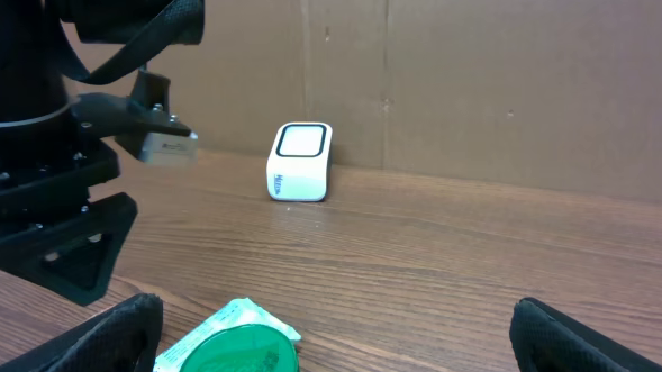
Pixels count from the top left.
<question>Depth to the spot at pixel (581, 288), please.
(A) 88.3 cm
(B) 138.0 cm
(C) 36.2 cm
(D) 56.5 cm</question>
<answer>(C)</answer>
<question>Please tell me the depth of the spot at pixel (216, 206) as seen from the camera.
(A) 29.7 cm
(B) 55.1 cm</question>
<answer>(B)</answer>
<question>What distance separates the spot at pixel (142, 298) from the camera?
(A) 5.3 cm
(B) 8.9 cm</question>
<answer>(B)</answer>
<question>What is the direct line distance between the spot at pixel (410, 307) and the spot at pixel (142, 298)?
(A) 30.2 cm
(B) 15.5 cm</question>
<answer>(A)</answer>
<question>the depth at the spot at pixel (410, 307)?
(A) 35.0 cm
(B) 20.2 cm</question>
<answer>(A)</answer>
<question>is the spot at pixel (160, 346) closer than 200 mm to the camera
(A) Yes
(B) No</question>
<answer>(B)</answer>
